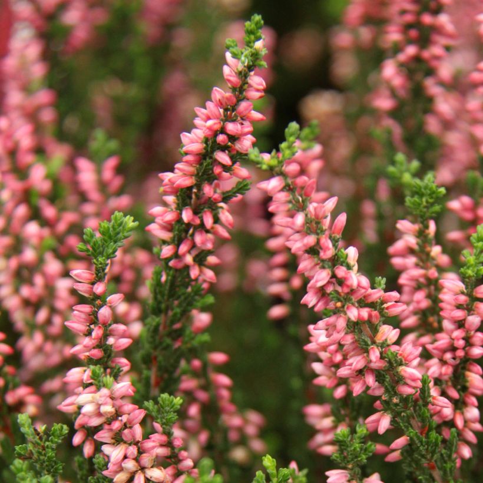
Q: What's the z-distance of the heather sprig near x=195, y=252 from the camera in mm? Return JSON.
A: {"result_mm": 141}
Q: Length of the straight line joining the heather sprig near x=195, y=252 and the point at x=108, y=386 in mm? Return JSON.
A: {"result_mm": 26}
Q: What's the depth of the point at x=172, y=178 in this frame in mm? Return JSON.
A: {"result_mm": 134}
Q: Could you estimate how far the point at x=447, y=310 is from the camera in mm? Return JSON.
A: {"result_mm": 134}
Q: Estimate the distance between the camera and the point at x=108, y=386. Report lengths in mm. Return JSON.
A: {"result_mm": 128}
